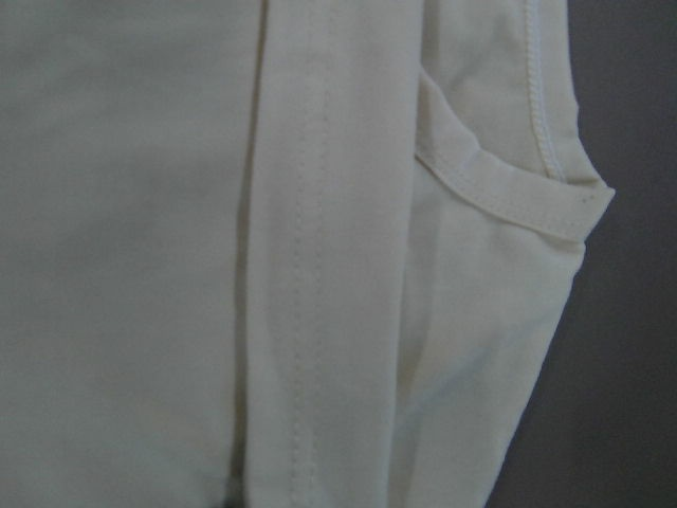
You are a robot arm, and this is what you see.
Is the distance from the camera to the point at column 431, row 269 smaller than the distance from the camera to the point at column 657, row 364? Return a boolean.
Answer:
True
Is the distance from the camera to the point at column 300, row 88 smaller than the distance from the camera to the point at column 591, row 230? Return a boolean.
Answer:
True
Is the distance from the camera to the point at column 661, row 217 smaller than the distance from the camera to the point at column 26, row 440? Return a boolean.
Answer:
False
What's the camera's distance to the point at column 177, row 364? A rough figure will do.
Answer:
13 centimetres
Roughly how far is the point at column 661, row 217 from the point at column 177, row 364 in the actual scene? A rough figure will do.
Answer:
17 centimetres
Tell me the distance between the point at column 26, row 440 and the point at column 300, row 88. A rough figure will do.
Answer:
12 centimetres
